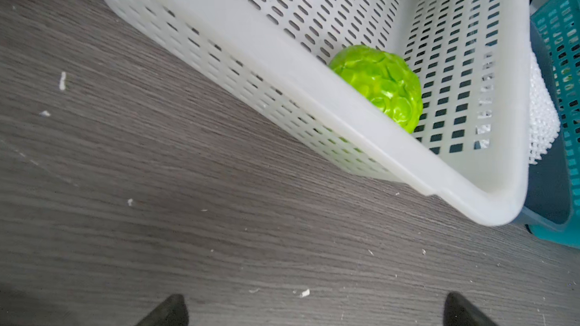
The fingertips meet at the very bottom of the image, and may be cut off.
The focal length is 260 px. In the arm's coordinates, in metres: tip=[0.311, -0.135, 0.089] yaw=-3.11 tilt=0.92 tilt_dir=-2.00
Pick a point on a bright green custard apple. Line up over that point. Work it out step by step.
Bright green custard apple: pixel (372, 69)
Where the gripper would land: (247, 288)
Offset right in the image ≈ 0.046 m
Offset up in the image ≈ 0.114 m
Image right, in the arm's axes = (cos(yaw), sin(yaw)) = (cos(-3.11), sin(-3.11)) = (-1.000, -0.032)
Image up, in the arm's axes = (-sin(yaw), cos(yaw)) = (0.032, -1.000)
Move = offset right × image right + offset up × image up = 0.046 × (-1.000, -0.032) + 0.114 × (0.032, -1.000) = (-0.042, -0.115) m
Goal = tip + move = (0.311, -0.135) + (-0.042, -0.115) = (0.269, -0.250) m
Distance to move = √((-0.042)² + (-0.115)²) = 0.122 m
Already lined up (within 0.02 m)? 0.122 ≥ 0.02, so no
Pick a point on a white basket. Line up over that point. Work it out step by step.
White basket: pixel (225, 15)
Where the gripper would land: (247, 288)
Offset right in the image ≈ -0.044 m
Offset up in the image ≈ 0.076 m
Image right, in the arm's axes = (cos(yaw), sin(yaw)) = (cos(-3.11), sin(-3.11)) = (-1.000, -0.032)
Image up, in the arm's axes = (-sin(yaw), cos(yaw)) = (0.032, -1.000)
Move = offset right × image right + offset up × image up = -0.044 × (-1.000, -0.032) + 0.076 × (0.032, -1.000) = (0.046, -0.075) m
Goal = tip + move = (0.311, -0.135) + (0.046, -0.075) = (0.357, -0.210) m
Distance to move = √(0.046² + (-0.075)²) = 0.088 m
Already lined up (within 0.02 m)? 0.088 ≥ 0.02, so no
